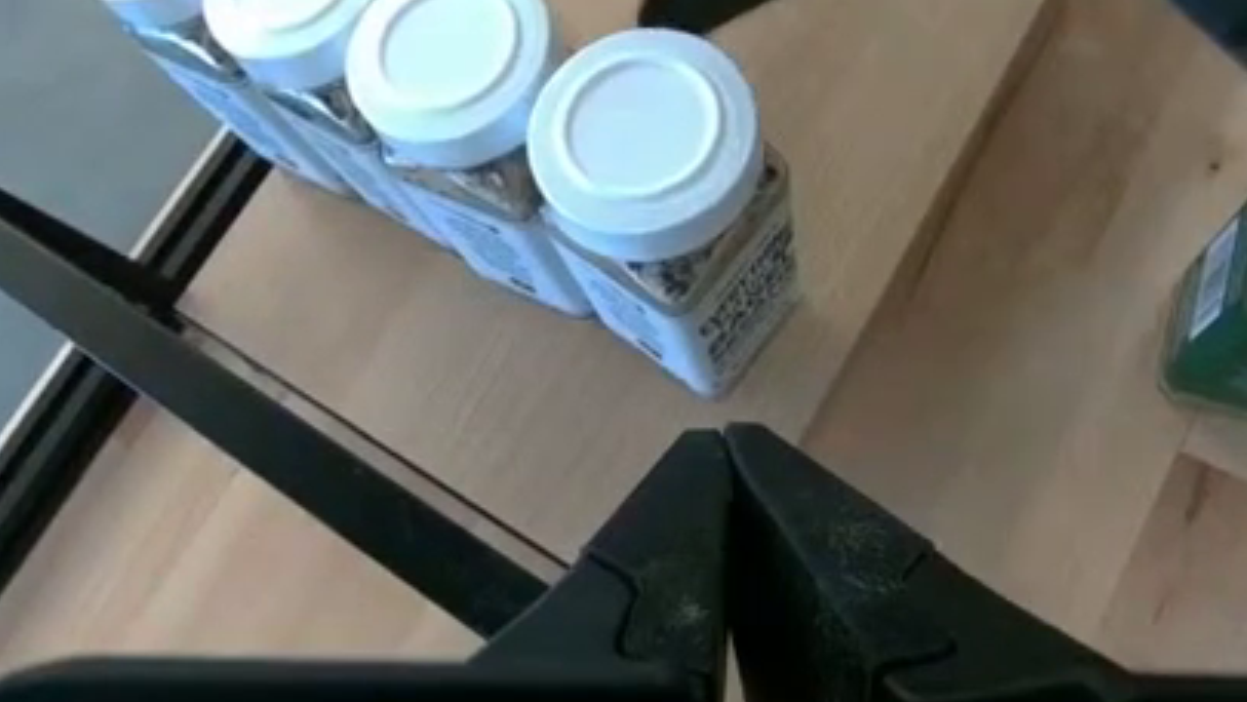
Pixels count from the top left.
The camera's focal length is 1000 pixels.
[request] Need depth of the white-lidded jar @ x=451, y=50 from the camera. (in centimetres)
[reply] 20.2 cm
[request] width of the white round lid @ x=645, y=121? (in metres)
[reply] 0.043 m
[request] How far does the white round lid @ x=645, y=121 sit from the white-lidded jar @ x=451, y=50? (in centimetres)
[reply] 4.5 cm
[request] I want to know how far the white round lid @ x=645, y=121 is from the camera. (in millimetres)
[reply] 188 mm
